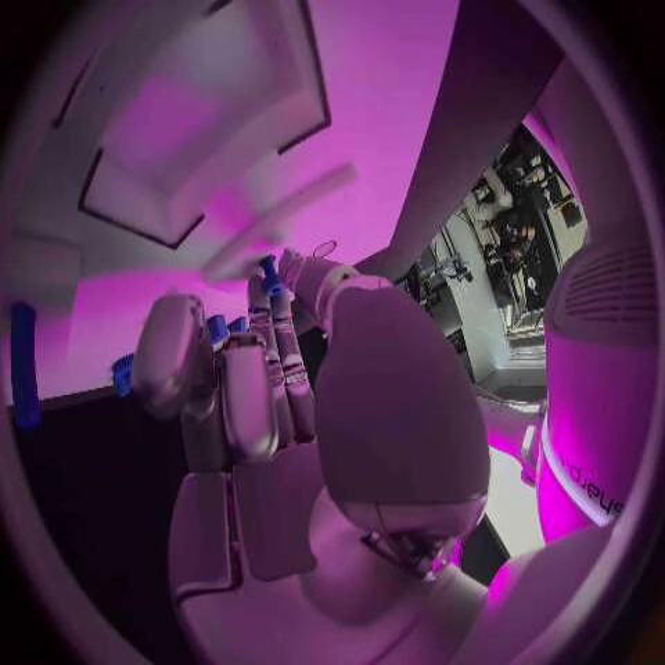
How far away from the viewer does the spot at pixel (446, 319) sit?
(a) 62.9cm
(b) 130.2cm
(b) 130.2cm
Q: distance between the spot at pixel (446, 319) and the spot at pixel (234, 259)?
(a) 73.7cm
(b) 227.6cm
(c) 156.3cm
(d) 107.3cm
(c) 156.3cm
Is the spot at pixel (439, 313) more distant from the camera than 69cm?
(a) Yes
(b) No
(a) Yes
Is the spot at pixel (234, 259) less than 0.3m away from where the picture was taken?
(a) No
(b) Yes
(b) Yes
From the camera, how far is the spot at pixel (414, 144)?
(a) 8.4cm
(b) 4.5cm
(a) 8.4cm
